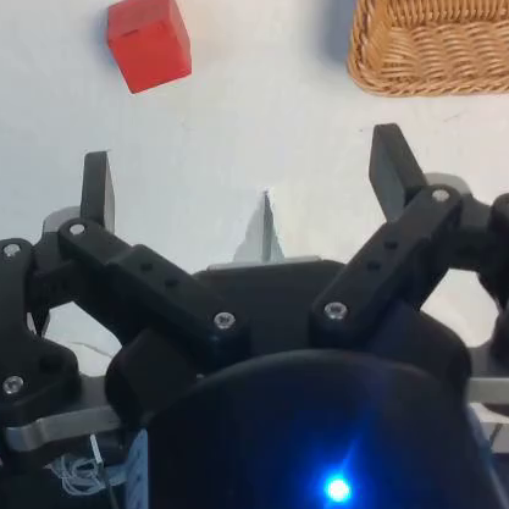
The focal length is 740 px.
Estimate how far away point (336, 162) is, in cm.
66.9
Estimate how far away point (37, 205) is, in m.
0.71
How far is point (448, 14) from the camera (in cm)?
54.9
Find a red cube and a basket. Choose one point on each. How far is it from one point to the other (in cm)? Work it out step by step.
Red cube: at (148, 39), depth ≈ 52.6 cm
Basket: at (441, 37), depth ≈ 55.4 cm
Offset in the image plane ≈ 21.7 cm
Depth offset = 55.4 - 52.6 = 2.8 cm
Straight-line distance = sqrt(offset in the image plane^2 + depth offset^2) = sqrt(21.7^2 + 2.8^2) = 21.9 cm
